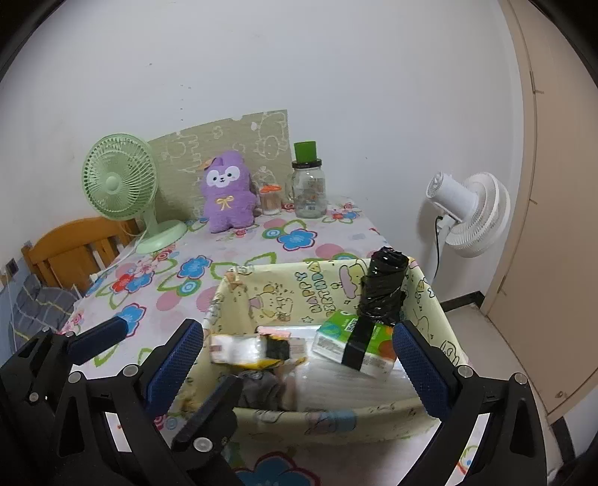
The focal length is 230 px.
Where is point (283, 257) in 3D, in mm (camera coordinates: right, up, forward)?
(-25, -3, 427)

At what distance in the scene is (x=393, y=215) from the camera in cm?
74.1

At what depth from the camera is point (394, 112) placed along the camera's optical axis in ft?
1.828

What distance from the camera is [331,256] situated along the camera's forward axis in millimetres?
412

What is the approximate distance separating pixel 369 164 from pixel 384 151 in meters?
0.066

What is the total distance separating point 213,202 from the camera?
0.536 metres

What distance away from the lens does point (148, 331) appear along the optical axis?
0.290m

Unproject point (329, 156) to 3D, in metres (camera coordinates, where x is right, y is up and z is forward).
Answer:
(0.093, 0.291, 0.625)

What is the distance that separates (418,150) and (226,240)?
2.137ft

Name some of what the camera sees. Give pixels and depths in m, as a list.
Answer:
- purple plush (227, 198): 0.533 m
- black roll (383, 290): 0.196 m
- yellow fabric bin (329, 413): 0.104 m

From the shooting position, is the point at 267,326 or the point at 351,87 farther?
the point at 351,87

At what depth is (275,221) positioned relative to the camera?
0.572m

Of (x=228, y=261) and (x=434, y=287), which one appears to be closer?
(x=228, y=261)

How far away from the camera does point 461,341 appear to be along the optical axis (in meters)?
0.929

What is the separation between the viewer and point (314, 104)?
541mm

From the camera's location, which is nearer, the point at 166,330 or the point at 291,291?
the point at 291,291

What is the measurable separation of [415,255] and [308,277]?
76.8cm

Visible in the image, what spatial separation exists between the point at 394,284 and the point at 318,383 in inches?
4.30
